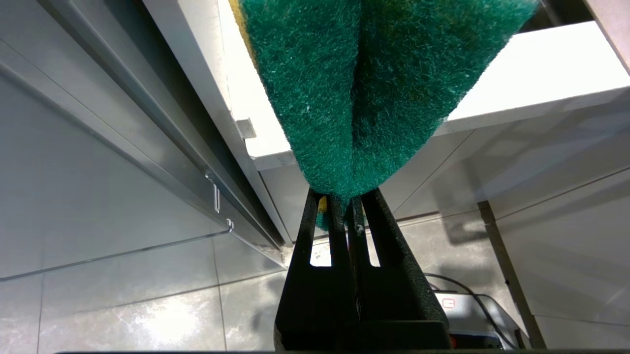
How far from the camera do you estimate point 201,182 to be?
1.139 feet

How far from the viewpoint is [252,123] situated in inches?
14.00

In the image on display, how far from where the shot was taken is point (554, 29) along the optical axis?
1.465 ft

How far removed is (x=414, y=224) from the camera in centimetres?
121.5

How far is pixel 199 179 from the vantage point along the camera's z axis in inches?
13.33

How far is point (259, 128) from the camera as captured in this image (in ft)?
1.200

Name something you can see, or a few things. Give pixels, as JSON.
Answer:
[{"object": "green sponge", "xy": [374, 88]}]

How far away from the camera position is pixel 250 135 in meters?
0.361

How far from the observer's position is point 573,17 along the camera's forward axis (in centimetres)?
45.8
